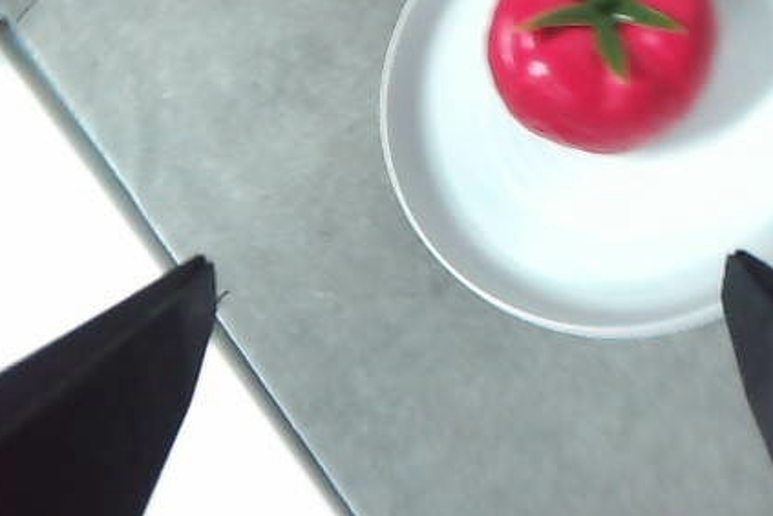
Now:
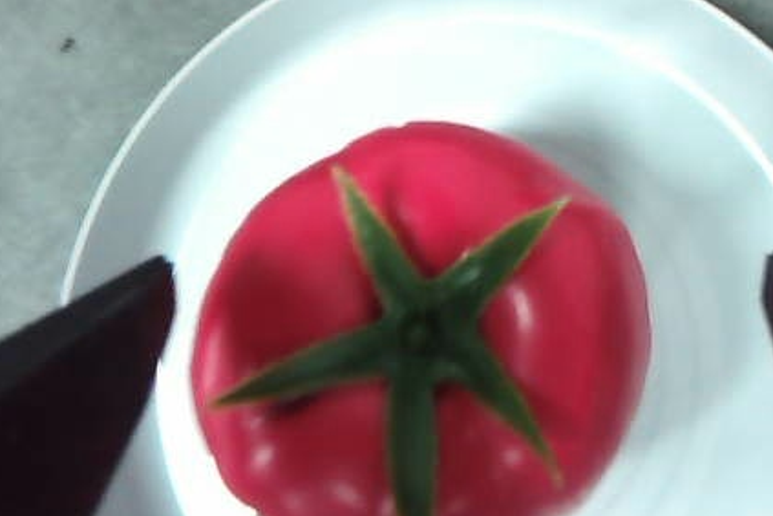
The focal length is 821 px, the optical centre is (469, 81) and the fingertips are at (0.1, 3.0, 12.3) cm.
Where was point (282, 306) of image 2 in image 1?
out of view
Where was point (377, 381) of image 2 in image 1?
[588, 25]
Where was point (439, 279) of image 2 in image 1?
out of view
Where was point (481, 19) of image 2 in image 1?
out of view
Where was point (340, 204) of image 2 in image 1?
out of view
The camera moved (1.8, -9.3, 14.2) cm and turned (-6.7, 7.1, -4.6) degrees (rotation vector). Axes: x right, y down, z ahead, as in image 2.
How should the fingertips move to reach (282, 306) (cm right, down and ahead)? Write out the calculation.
In image 1: out of view, so can't triangulate
Estimated depth: about 12.8 cm
Right of the camera = (x - centre x) * depth / focal length = (282 - 469) * 12.8 / 821 = -2.9 cm
Down from the camera = (y - centre y) * depth / focal length = (306 - 81) * 12.8 / 821 = 3.5 cm
Offset = (right, down, depth) - fingertips = (-2.9, 3.5, 12.8) - (0.1, 3.0, 12.3) = (-3.0, 0.5, 0.5) cm
Between the fingers? maybe
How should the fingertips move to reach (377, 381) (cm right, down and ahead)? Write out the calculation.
In image 1: (588, 25)
Lens distortion: small
Without the rotation = (588, 25) rotated by (6.7, -7.1, 4.6) degrees = (494, -66)
Shift in y = -66 - 381 = -447 px
Pixels from centre = -66 - 81 = -147 px
Depth = (focal length * move down - pixels from centre * move ahead) / shift = (821 * (-9.3) - (-147) * 14.2) / (-447) = (-7635.3 - (-2087.4)) / (-447) = -5547.9 / (-447) = 12.4 cm
Right of the camera = (x - centre x) * depth / focal length = (377 - 469) * 12.4 / 821 = -1.4 cm
Down from the camera = (y - centre y) * depth / focal length = (381 - 81) * 12.4 / 821 = 4.5 cm
Offset = (right, down, depth) - fingertips = (-1.4, 4.5, 12.4) - (0.1, 3.0, 12.3) = (-1.5, 1.5, 0.1) cm
Between the fingers? maybe
